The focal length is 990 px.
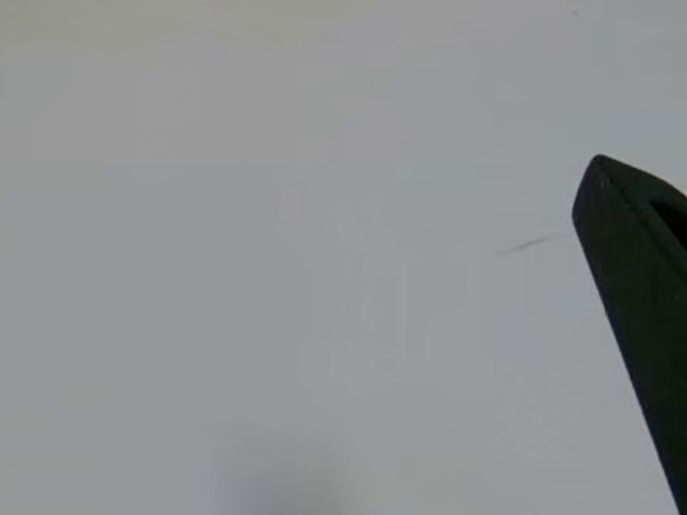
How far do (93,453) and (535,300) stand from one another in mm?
123

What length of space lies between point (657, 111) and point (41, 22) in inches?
8.21

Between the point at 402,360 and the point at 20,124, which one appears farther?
the point at 20,124

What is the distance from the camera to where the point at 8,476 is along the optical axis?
0.21 meters

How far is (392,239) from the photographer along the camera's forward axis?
28.3 cm

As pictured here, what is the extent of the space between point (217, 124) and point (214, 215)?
0.04m

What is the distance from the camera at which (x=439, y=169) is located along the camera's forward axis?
30.9 cm

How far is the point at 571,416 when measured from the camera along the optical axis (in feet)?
0.82

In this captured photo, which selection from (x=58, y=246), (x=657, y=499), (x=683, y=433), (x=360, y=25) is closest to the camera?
(x=683, y=433)

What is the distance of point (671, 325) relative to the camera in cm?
10.7

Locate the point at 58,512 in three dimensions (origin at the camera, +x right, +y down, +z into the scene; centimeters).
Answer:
(-6.0, 5.5, 20.4)

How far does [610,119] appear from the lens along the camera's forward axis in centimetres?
34.1

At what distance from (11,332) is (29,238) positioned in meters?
0.04

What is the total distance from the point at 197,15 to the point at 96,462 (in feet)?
0.63

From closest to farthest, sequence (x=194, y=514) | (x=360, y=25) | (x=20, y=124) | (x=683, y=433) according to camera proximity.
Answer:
(x=683, y=433), (x=194, y=514), (x=20, y=124), (x=360, y=25)

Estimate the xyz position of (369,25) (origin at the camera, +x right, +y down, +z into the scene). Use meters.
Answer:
(0.008, -0.084, 0.365)

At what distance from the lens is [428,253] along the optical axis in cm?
28.1

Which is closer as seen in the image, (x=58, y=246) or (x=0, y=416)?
(x=0, y=416)

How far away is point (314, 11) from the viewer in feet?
1.21

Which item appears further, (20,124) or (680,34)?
(680,34)

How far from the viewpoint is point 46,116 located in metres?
0.30

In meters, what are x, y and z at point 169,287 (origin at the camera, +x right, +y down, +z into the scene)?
(-0.046, 0.008, 0.257)

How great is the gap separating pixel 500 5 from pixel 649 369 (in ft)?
0.97
